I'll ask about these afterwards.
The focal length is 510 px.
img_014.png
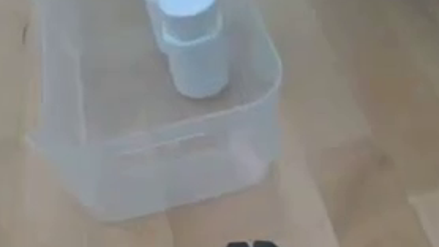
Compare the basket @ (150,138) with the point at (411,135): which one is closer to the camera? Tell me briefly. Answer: The basket @ (150,138), it seems.
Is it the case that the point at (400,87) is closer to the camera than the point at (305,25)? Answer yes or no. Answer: Yes
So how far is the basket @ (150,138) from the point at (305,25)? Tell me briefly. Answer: Straight line: 20.1 centimeters.
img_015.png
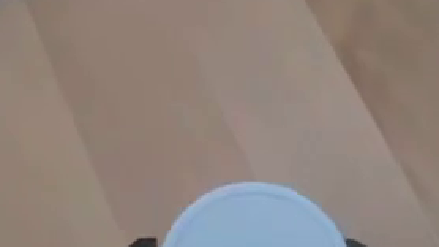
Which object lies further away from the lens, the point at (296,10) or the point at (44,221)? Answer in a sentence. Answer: I think the point at (296,10).
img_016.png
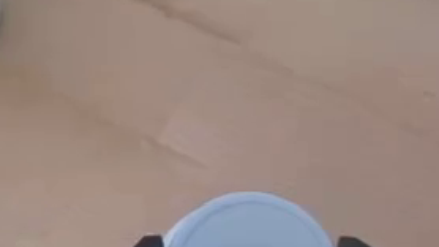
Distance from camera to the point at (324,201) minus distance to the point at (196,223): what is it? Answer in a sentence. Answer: It's 7.7 centimeters farther away.
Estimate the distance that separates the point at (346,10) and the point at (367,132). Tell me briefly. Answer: Around 4.9 centimeters.
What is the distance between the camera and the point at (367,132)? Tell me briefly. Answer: Depth: 18.2 centimeters.
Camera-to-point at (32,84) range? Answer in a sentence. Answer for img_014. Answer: I'd estimate 40.0 centimeters.
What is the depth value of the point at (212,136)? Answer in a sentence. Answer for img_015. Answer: The camera is 17.1 centimeters from the point at (212,136).
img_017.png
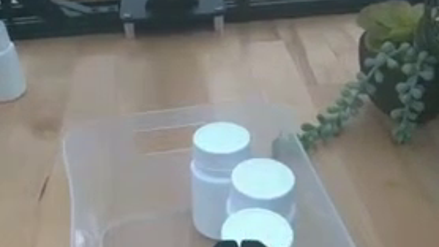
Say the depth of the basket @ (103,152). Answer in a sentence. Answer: It's 32.8 centimeters away.
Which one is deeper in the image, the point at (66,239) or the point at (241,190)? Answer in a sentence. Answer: That would be the point at (66,239).
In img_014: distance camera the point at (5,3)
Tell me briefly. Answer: Maybe 47.9 centimeters.
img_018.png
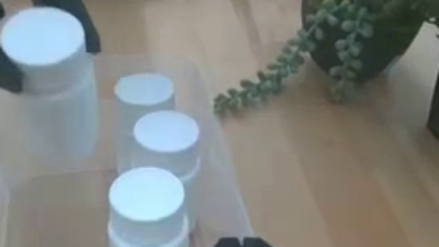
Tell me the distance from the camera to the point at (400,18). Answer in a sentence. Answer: It's 39.2 centimeters away.
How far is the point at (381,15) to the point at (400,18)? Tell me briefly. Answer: About 1.4 centimeters, straight-line.
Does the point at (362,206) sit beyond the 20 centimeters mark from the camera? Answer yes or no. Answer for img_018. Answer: Yes
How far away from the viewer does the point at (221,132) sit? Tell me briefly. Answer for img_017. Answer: Somewhere near 31.8 centimeters.
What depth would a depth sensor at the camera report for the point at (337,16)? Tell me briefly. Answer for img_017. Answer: Depth: 65.6 centimeters.
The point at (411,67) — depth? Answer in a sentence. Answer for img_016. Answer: The camera is 19.0 centimeters from the point at (411,67).
